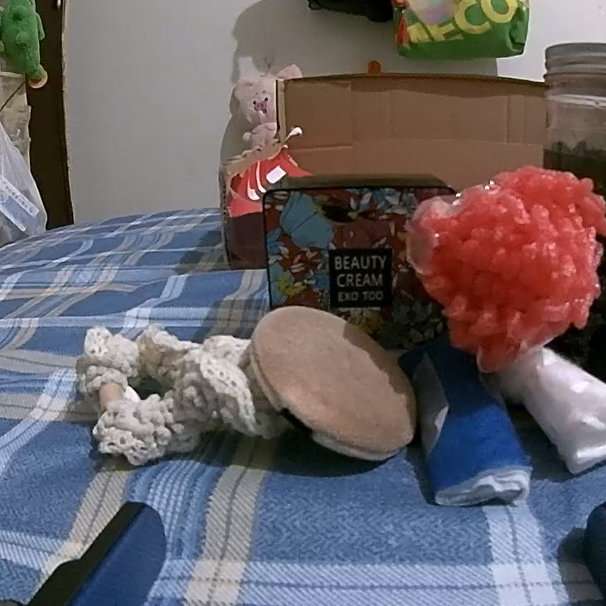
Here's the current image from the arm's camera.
to get centred horizontally in the frame, the red knitted ball near x=507, y=252 needs to go left.
To reach the blue cloth near x=476, y=462, the metal lid near x=577, y=58 would have to move horizontally in the image, toward the left.
To place the white cloth near x=590, y=421 at the blue cloth near x=476, y=462, the robot would have to move it horizontally to the left in the image.
The vertical direction in the picture that takes the blue cloth near x=476, y=462 to the cardboard box near x=462, y=129 is up.
the depth move for the white cloth near x=590, y=421 to reach the cardboard box near x=462, y=129, relative to the camera, is farther
In this shot, the vertical image direction of the cardboard box near x=462, y=129 with respect to the red knitted ball near x=507, y=252 is up.
the cardboard box near x=462, y=129 is the destination; in depth from the camera, the blue cloth near x=476, y=462 goes farther
